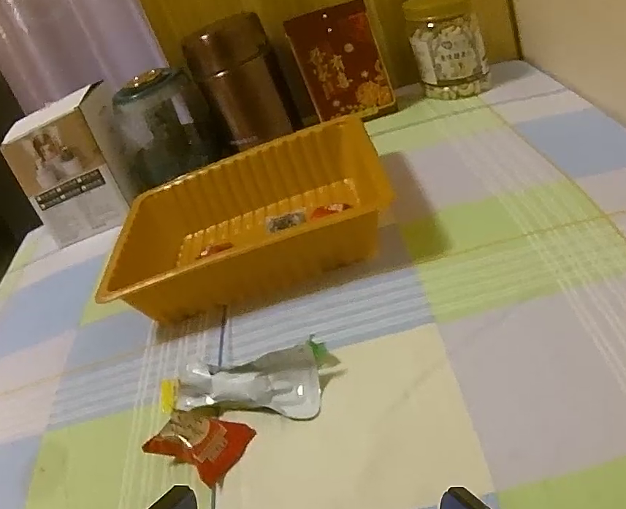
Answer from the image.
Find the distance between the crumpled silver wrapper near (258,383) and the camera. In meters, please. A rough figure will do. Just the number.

0.36

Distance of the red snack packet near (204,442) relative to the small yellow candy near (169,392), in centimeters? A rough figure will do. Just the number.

8

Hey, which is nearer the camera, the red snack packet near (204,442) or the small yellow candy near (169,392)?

red snack packet

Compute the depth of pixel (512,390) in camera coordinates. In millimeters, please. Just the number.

314

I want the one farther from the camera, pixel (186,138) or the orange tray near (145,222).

pixel (186,138)

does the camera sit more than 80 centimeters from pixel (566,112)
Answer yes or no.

No.

